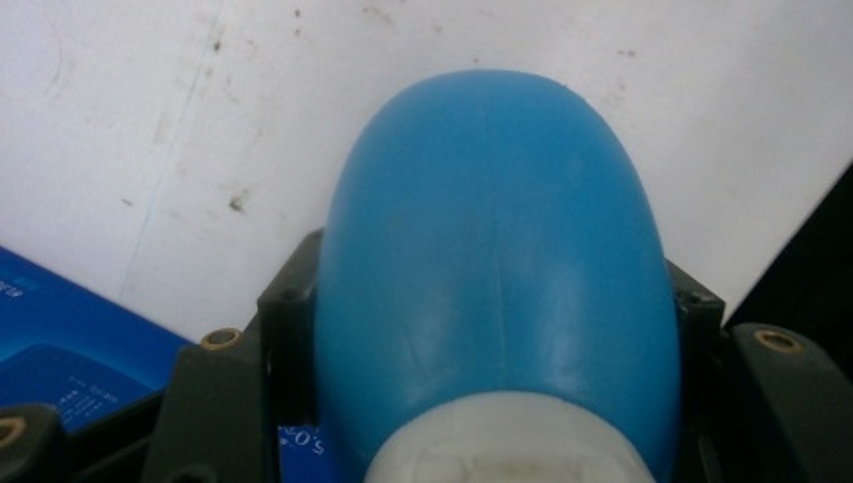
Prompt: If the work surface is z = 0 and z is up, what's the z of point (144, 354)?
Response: Measured up from the work surface, point (144, 354) is at 2.5 centimeters.

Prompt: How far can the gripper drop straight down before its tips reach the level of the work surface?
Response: The fingertips are 10.9 centimeters off the work surface.

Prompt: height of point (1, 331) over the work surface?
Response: Measured up from the work surface, point (1, 331) is at 5.0 centimeters.

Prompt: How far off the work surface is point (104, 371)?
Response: Point (104, 371) is 4.6 centimeters above the work surface.

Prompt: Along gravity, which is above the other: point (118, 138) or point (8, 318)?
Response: The one that's higher is point (8, 318).

